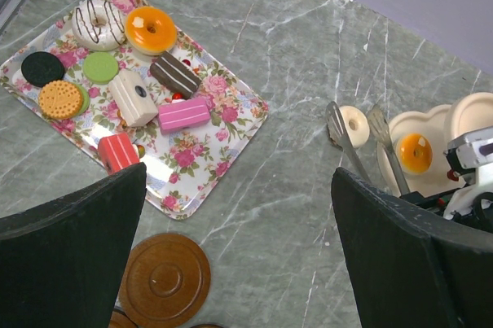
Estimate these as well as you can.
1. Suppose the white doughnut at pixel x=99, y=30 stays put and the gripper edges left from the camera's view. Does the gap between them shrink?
yes
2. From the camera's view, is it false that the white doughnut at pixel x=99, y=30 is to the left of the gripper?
no
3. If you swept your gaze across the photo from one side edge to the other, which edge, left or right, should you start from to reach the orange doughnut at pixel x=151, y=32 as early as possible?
left
